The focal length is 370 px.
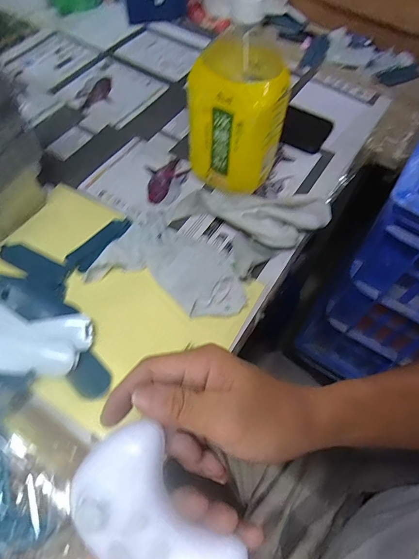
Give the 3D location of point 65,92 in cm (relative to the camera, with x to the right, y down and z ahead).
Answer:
(-21.6, -28.0, 55.4)

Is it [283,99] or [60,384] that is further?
[283,99]

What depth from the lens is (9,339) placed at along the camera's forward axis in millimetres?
343

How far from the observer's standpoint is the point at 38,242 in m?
0.41

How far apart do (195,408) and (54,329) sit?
185 millimetres

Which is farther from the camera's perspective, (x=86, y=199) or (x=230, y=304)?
(x=86, y=199)

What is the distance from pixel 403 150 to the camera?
540 mm

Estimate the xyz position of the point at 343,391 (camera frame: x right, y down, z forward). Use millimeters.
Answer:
(98, 83, 272)

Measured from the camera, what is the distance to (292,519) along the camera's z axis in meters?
0.43

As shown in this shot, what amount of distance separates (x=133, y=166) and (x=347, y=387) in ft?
1.22

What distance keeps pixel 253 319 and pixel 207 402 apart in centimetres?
16.5

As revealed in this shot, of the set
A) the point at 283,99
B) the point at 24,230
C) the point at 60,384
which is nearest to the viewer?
the point at 60,384

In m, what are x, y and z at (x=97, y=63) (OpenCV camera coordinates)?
(-0.181, -0.348, 0.595)

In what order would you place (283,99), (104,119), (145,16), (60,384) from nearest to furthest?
(60,384) → (283,99) → (104,119) → (145,16)

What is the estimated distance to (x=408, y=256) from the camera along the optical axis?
1.345 ft

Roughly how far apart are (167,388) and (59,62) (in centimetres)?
58.9

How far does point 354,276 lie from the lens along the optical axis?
49.7 centimetres

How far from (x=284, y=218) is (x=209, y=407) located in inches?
9.79

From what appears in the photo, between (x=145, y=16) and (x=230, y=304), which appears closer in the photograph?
(x=230, y=304)

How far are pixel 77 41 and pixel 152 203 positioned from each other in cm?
38.3

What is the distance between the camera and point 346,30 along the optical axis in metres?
0.66

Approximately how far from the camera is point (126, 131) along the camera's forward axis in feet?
1.69

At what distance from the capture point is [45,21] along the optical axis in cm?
65.8
